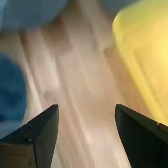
As far as I can tell, the yellow bin at (165, 60) is 23.4 centimetres from the camera.
The left-right offset of the yellow bin at (165, 60) with respect to the end effector is 13.2 centimetres right.
The up/down move of the end effector in its own frame that lines it up with the yellow bin at (165, 60) is 0.7 centimetres up.
